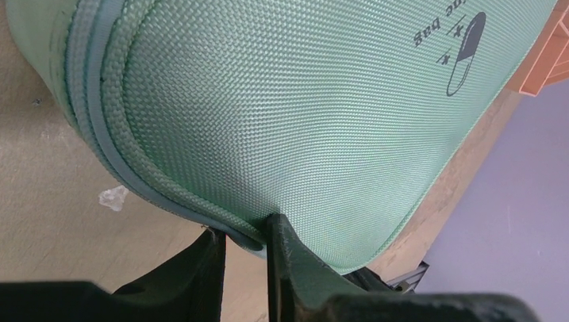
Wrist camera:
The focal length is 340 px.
Q1. Can you tell how far the spot at (241, 316) is from the camera? (Unit: meters)
A1. 0.349

Q2. what depth is the spot at (278, 103) at
(Unit: meters)
A2. 0.114

Q3. Which is farther from the spot the photo was taken from, the spot at (126, 162) or the spot at (470, 10)?
A3. spot at (470, 10)

Q4. What is the depth value of the spot at (96, 101)? (Unit: meters)
A4. 0.080

Q5. depth from camera for the spot at (408, 6)
(Unit: meters)
A5. 0.129

Q6. How much distance separates the camera from the spot at (256, 221)? (Unit: meters)
A6. 0.138

